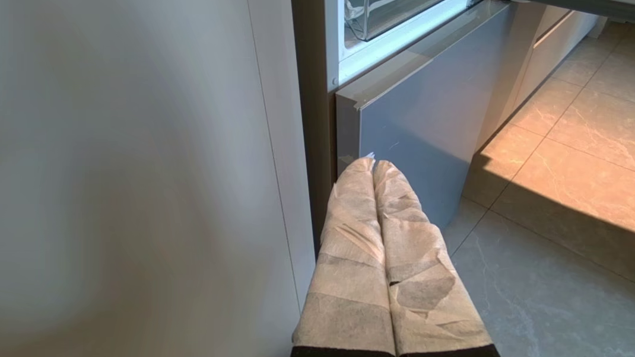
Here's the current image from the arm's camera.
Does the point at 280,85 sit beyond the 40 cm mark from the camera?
Yep
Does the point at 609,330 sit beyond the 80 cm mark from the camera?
Yep
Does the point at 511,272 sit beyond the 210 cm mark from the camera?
Nope
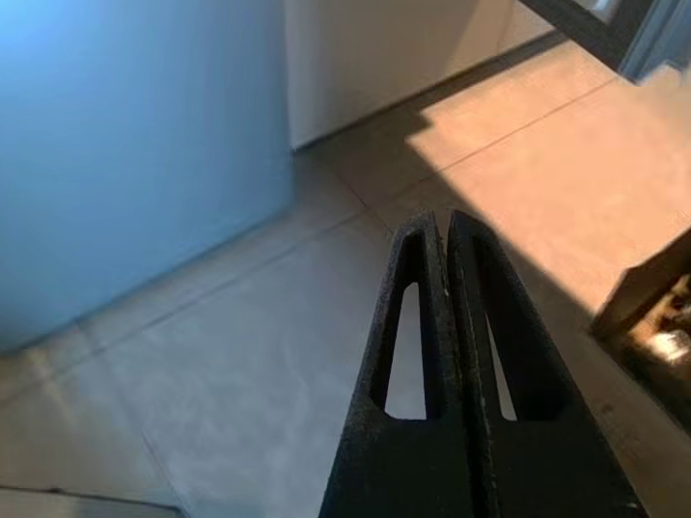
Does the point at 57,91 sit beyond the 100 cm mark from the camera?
Nope
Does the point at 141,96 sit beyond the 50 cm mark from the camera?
Yep
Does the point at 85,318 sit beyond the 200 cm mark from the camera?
Nope
